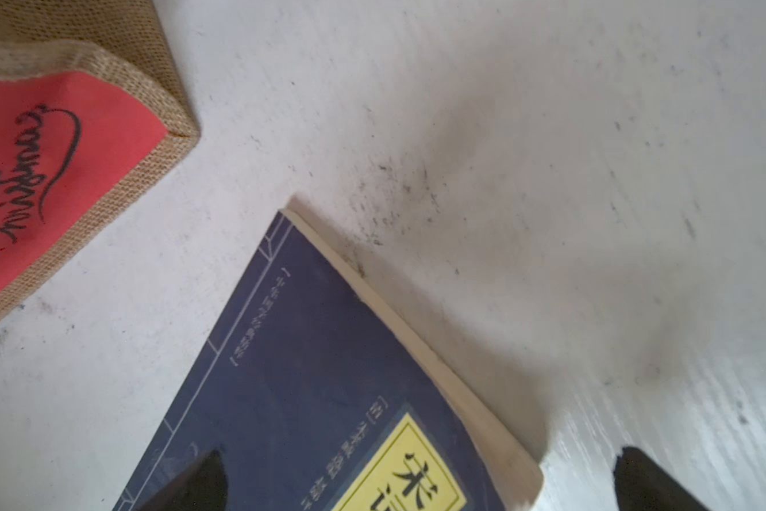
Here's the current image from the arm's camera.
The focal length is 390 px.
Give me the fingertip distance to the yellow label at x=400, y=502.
About 0.064 m
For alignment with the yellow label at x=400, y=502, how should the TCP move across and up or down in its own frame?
Left: 0.005 m, down: 0.056 m
